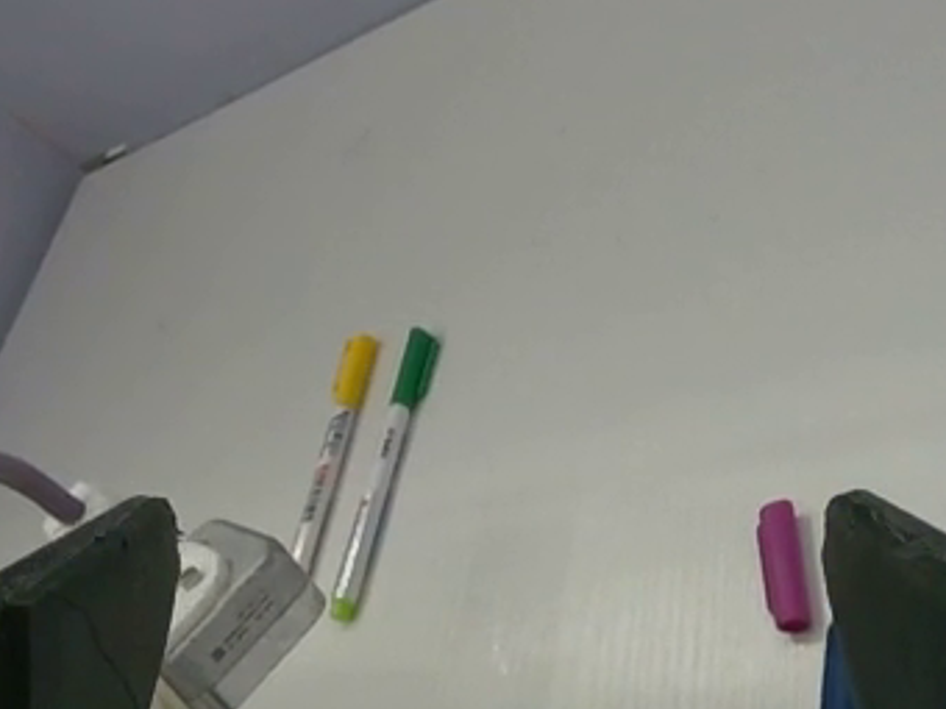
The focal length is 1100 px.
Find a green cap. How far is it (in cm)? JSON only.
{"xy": [421, 346], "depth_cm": 51.2}
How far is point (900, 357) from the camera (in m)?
0.364
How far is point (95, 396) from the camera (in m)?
0.714
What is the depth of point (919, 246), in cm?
38.1
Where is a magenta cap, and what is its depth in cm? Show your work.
Position in the image: (780, 546)
Opposite edges: (773, 504), (792, 631)
Apparent span = √((792 − 773)² + (631 − 504)²) = 128 px
True span ≈ 4.2 cm
Depth = focal length × true span / apparent span = 1100 × 4.2 / 128 = 36.1 cm
